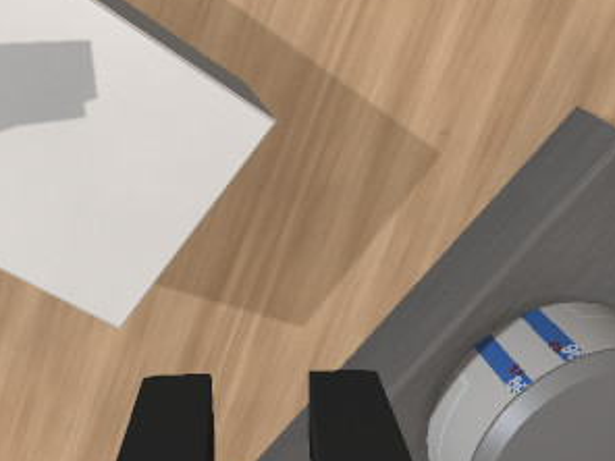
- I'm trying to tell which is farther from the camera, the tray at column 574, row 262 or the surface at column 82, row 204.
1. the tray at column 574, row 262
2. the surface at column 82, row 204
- 1.
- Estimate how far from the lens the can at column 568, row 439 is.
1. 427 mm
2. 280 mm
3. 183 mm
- 2.
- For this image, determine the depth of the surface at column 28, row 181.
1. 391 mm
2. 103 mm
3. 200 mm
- 3.
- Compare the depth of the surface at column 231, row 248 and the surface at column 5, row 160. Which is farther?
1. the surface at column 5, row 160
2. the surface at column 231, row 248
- 2.
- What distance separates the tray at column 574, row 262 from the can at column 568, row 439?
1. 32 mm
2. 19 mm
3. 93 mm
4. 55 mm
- 4.
